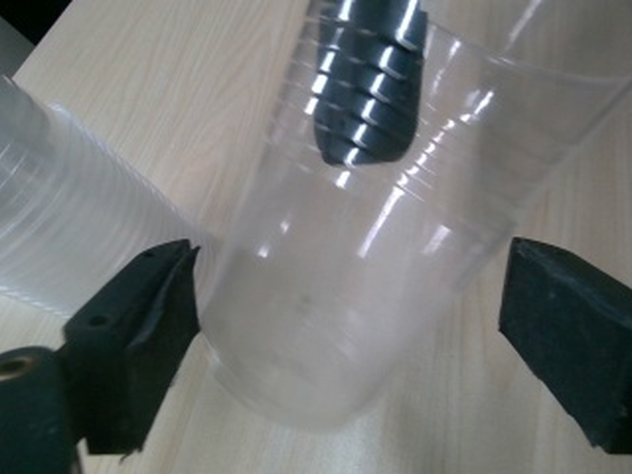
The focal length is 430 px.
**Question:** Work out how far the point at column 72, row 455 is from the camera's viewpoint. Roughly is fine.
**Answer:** 5 cm

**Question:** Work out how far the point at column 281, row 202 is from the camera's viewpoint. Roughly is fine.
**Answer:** 21 cm

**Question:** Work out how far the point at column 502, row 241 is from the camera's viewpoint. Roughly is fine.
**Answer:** 17 cm

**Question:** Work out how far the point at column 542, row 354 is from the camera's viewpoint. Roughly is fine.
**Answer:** 9 cm

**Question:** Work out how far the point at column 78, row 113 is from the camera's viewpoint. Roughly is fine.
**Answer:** 36 cm

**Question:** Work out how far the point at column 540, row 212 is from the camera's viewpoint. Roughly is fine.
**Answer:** 17 cm

